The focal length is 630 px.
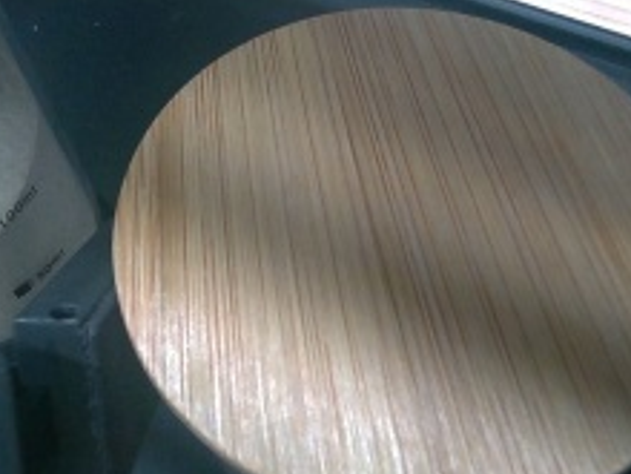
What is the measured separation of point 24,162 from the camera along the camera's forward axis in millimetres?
118

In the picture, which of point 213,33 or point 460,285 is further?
point 213,33

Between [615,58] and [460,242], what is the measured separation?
17.2 centimetres

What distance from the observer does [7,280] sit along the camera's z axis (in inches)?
5.10

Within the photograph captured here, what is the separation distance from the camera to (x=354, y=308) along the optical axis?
0.053 metres

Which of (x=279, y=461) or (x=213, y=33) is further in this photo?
(x=213, y=33)

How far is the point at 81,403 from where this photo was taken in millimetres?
71

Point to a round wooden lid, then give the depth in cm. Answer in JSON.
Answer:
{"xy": [414, 242], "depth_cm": 5.6}

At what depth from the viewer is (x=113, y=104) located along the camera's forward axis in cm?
19.0

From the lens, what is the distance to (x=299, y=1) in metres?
0.213

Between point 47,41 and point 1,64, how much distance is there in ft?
0.360

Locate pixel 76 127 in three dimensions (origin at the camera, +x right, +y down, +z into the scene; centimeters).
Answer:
(-7.1, -3.3, 18.6)

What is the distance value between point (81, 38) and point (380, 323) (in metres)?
0.188

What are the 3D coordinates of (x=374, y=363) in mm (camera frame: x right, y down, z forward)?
(5, 10, 51)

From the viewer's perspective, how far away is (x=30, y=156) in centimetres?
11.9

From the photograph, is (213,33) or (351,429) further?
(213,33)

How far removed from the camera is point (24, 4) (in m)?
0.215
